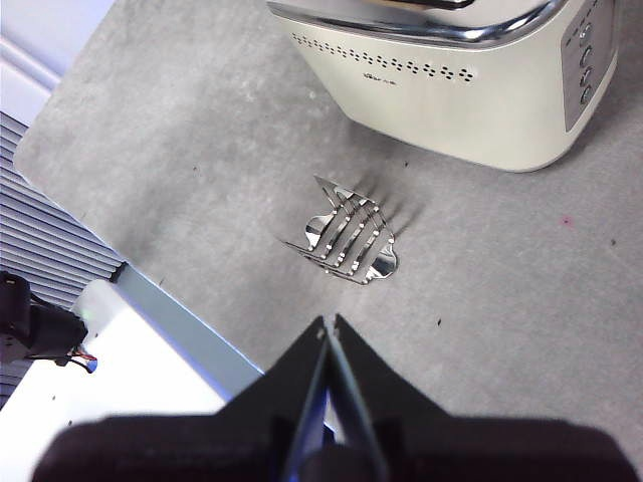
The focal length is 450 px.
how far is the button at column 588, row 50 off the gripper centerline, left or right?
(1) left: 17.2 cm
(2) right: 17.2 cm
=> 2
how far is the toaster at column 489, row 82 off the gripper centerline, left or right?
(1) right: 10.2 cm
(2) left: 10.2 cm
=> 1
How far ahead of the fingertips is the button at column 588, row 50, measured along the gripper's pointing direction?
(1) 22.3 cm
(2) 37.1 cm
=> 1
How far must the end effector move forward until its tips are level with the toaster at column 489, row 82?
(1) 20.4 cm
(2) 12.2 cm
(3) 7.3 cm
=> 1
